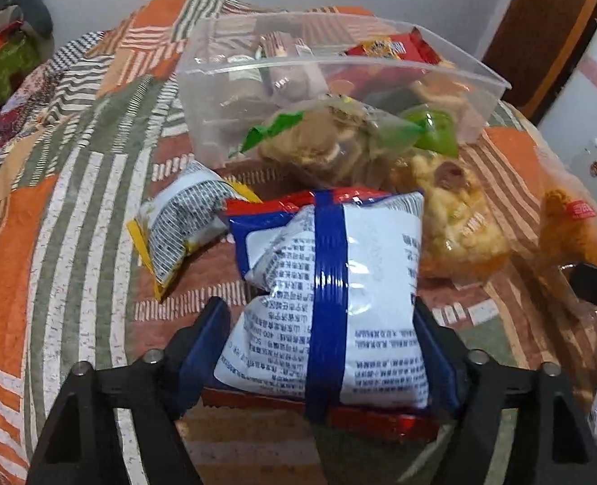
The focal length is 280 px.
1. Figure out whether the spot at column 471, row 72 or the spot at column 512, row 273 is nearer the camera.
the spot at column 512, row 273
2. From this vantage point, how far off is the spot at column 374, row 37 (cm)?
24.4 cm
3. Is the spot at column 237, row 423 less than 20 cm out from the lens?
yes
4. I need to know: is the spot at column 225, row 63 over 5.1 cm from the camera?
yes
5. What's the depth to the spot at column 381, row 166 (cm)?
14.2 cm
6. Can you tell how far the spot at column 155, row 107 is from the camera (cm)?
22.7 cm
